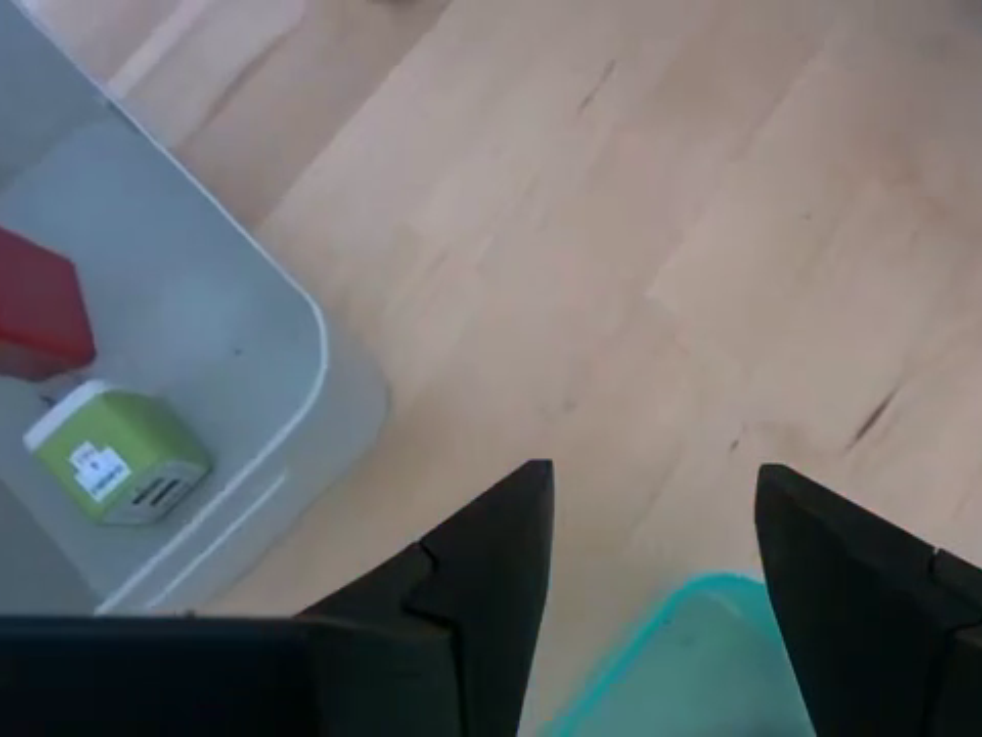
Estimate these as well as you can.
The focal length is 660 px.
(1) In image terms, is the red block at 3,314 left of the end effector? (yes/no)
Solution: yes
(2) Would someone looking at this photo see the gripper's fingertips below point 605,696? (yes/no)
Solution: No.
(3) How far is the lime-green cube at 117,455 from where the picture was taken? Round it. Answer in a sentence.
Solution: That's 21cm.
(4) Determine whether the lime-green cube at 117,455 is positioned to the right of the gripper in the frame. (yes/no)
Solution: no
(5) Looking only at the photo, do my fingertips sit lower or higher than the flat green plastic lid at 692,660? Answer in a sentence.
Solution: The fingertips are higher in the photo.
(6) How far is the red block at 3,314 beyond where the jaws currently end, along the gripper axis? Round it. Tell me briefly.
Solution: 10cm more.
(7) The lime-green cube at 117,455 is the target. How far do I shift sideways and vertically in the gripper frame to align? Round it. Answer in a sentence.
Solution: It's 16cm to the left and 4cm down.
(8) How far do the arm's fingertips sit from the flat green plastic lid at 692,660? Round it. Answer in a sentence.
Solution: The flat green plastic lid at 692,660 is 15cm away.
